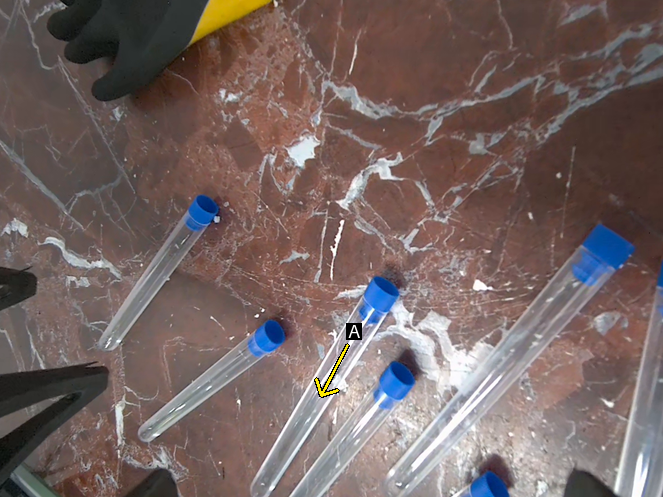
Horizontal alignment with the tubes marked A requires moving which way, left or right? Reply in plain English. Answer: Easy: left.
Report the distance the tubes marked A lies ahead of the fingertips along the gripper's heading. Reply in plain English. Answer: 10.7 cm along the approach axis.
